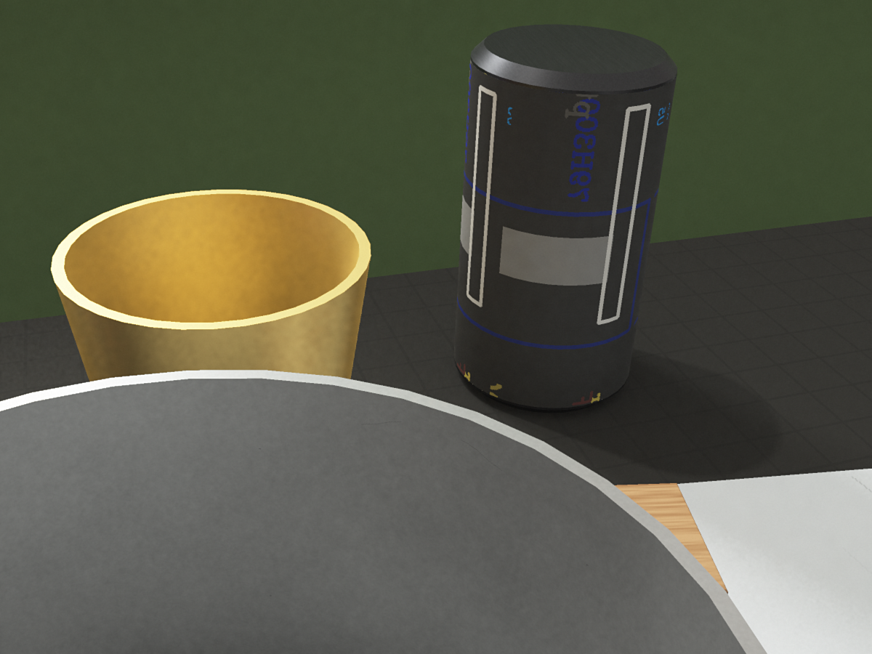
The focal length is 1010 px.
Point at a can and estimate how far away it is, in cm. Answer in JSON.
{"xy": [558, 211], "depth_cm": 31.6}
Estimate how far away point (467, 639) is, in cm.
21.5
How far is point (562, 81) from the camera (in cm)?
29.7
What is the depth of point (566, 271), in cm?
32.6
